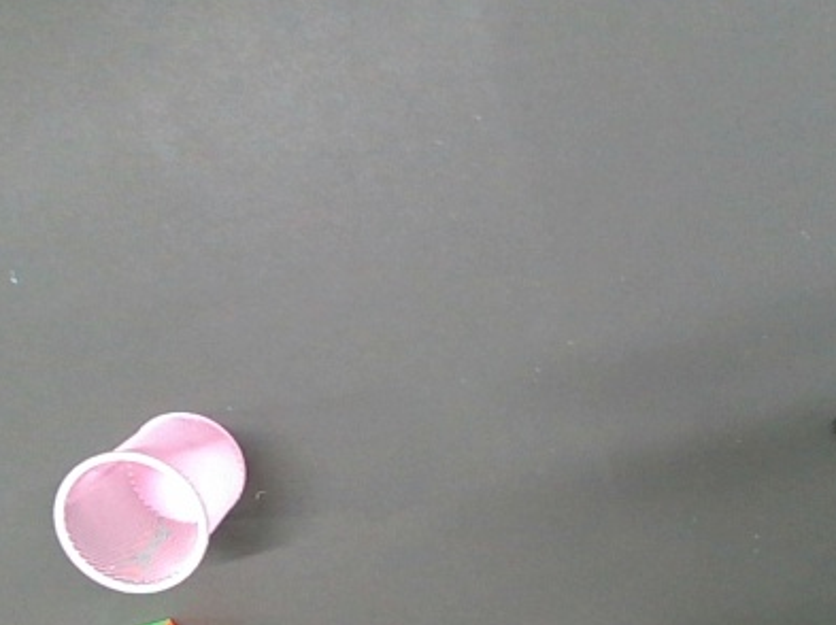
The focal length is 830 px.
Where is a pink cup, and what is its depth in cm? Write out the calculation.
Location: (139, 509)
Edges: (72, 561), (238, 451)
Size in pixels = sqrt((238 - 72)^2 + (561 - 451)^2) = 199 px
Actual size ≈ 12.6 cm
Depth = focal length * actual size / size in pixels = 830 * 12.6 / 199 = 52.6 cm
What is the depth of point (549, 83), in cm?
49.6
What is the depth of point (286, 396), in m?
0.559
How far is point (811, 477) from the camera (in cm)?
56.8
